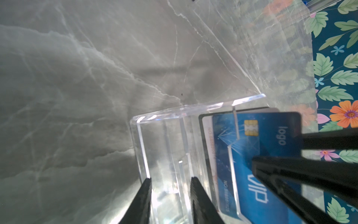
Relative to my fingertips, how far to the side is the credit cards at 271,124?
[A] 7 cm to the right
[B] 7 cm to the left
Answer:
[A]
how far till the fingertips are even with the card stand at 164,155
[A] 2 cm
[B] 3 cm
[C] 6 cm
Answer:
[B]
